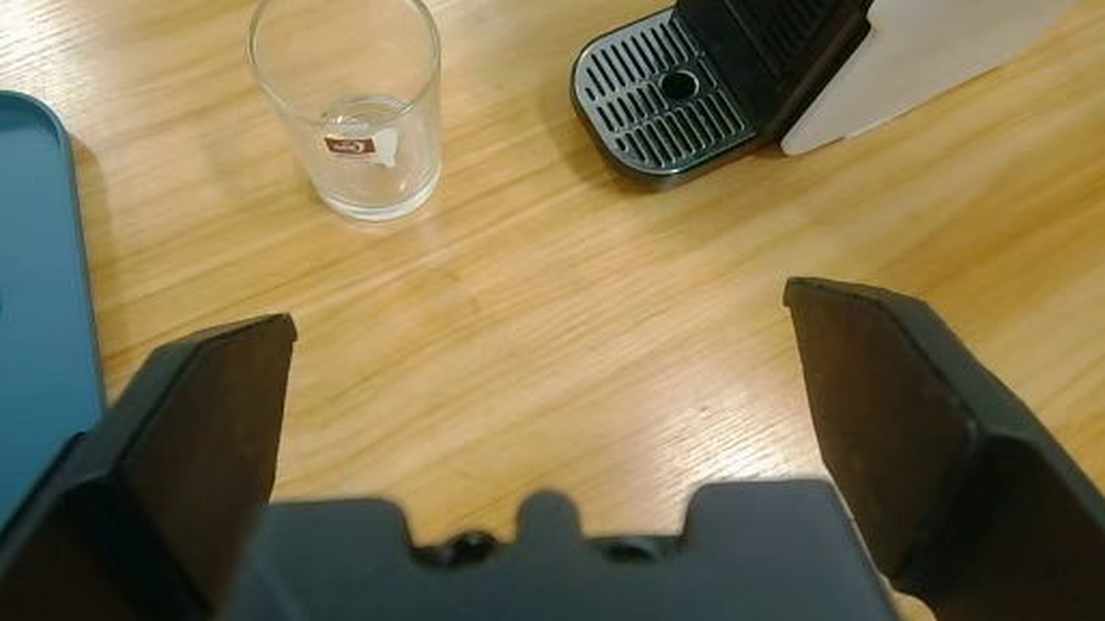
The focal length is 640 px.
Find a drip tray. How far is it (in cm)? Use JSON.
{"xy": [656, 106], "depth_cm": 31.8}
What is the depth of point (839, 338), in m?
0.103
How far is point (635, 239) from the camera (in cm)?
32.7
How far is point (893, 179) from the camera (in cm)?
35.3
